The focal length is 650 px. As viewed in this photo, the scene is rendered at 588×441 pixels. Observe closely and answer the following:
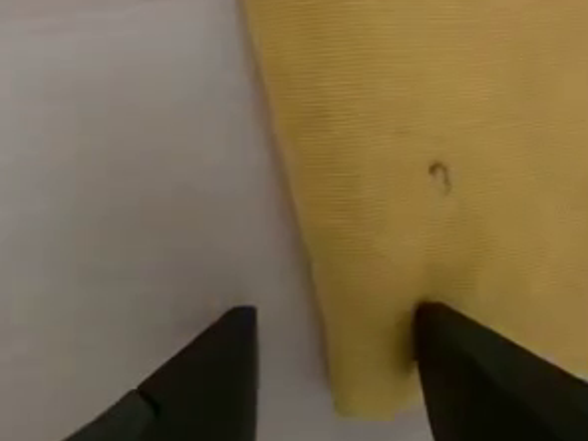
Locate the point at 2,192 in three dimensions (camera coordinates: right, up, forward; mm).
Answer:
(-45, 4, 99)

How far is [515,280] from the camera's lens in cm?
12.0

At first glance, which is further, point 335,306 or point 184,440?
point 335,306

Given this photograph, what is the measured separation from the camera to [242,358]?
0.087 meters

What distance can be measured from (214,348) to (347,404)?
3.7 centimetres

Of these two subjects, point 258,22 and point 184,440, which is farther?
point 258,22

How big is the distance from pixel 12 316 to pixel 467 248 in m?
0.078

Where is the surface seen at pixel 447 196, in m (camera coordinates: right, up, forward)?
(0.027, 0.004, 0.114)

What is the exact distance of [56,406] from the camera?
10.4cm

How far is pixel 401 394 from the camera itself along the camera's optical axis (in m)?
0.116

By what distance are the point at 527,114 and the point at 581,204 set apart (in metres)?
0.020

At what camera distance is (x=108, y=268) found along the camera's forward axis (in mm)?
104

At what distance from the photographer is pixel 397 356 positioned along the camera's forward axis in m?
0.115

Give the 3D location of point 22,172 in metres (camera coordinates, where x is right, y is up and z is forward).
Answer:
(-0.042, 0.007, 0.099)

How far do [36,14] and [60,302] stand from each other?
45 mm

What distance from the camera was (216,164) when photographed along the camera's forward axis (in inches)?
4.21

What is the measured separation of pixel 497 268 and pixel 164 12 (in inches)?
2.88

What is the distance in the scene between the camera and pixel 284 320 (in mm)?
112

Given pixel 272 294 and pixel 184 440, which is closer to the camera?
pixel 184 440

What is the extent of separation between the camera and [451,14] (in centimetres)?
11.3

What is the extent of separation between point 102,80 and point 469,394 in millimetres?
71
